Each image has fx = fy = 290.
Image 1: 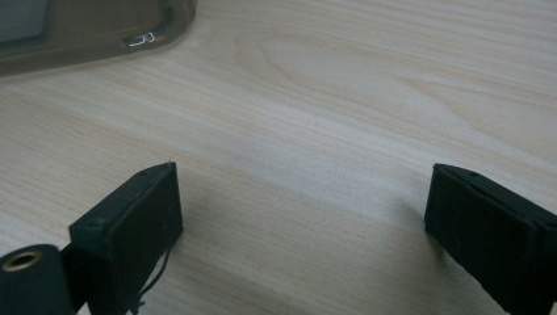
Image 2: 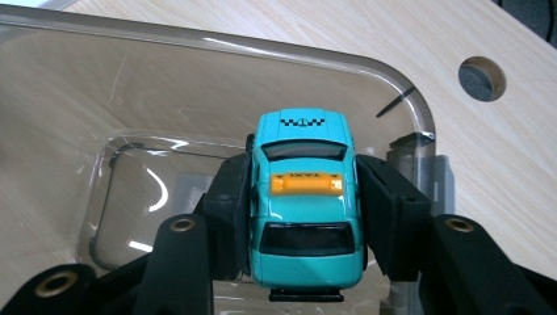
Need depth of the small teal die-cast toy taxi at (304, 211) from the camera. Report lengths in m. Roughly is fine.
roughly 0.07 meters

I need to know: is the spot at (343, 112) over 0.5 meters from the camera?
no

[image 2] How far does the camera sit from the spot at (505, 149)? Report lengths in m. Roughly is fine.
roughly 0.27 meters

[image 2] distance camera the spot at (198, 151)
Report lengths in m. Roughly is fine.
roughly 0.25 meters

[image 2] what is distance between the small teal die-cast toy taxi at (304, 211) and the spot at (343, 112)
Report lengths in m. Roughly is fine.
roughly 0.21 meters

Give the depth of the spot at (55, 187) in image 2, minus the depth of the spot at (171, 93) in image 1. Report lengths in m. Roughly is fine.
0.11 meters

